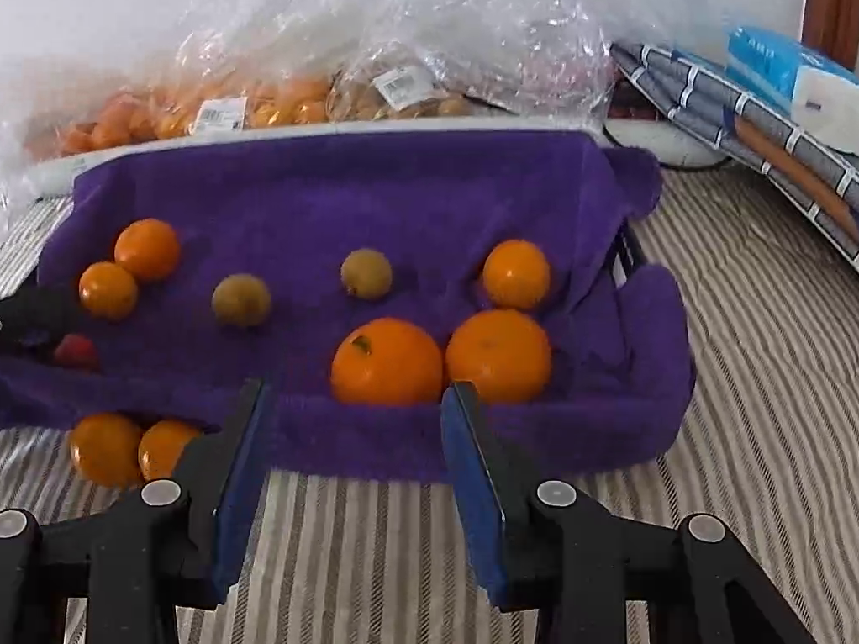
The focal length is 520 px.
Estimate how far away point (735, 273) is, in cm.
23.6
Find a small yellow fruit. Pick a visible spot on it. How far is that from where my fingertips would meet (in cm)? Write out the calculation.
Where the fingertips would meet: pixel (358, 406), depth ~ 12.9 cm
Small yellow fruit: pixel (366, 272), depth ~ 24.7 cm
Ahead = object depth - fingertip depth = 24.7 - 12.9 = 11.8 cm
Right of the fingertips ~ 0.5 cm
Down from the fingertips ~ -3.2 cm
Total distance = sqrt(ahead**2 + right**2 + down**2) = sqrt(11.8**2 + 0.5**2 + (-3.2)**2) = 12.2 cm
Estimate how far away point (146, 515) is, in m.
0.070
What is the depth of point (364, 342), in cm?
18.7
